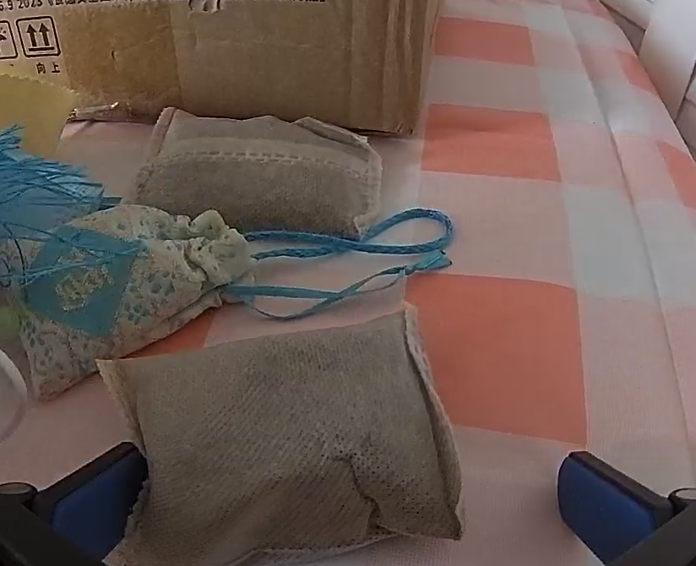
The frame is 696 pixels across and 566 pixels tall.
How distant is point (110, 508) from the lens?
112mm

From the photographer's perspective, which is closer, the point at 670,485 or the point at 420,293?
the point at 670,485

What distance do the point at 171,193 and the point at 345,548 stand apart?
0.437 feet

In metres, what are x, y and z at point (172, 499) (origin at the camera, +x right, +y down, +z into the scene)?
(-0.036, 0.044, 0.121)

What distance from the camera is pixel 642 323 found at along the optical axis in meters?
0.18

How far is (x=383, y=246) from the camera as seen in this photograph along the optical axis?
7.86 inches

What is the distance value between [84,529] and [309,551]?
4.9 centimetres

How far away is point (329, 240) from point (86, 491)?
4.62 inches

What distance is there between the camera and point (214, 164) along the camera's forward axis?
212 mm

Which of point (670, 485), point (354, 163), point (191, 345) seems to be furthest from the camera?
point (354, 163)

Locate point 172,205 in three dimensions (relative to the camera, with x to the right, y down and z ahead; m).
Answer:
(-0.059, -0.026, 0.207)

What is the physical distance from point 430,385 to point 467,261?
0.07 m

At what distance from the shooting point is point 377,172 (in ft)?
0.74

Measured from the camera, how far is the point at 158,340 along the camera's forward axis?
0.17 m

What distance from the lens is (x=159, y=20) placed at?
0.22 meters

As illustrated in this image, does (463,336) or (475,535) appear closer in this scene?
(475,535)

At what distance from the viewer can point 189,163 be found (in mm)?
213

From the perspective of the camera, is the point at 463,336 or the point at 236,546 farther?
the point at 463,336

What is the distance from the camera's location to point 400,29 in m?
0.21

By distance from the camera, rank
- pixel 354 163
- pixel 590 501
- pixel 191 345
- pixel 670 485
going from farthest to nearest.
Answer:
pixel 354 163
pixel 191 345
pixel 670 485
pixel 590 501

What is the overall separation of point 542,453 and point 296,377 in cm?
6.5

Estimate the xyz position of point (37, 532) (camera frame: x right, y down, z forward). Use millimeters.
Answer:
(-45, 36, 79)

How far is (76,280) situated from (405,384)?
91mm
